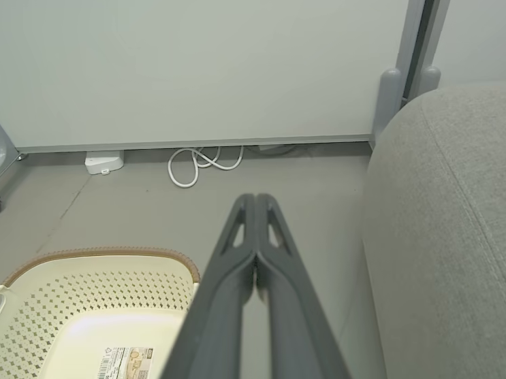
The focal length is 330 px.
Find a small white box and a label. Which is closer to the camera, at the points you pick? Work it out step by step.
Small white box: pixel (104, 162), depth ≈ 87.5 cm
Label: pixel (125, 363), depth ≈ 51.3 cm
Depths: 51.3 < 87.5
Closer to the camera: label
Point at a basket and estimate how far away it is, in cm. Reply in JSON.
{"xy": [61, 370], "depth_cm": 51.0}
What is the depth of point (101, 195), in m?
0.819
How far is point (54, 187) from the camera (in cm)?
85.5
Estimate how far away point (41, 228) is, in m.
0.753
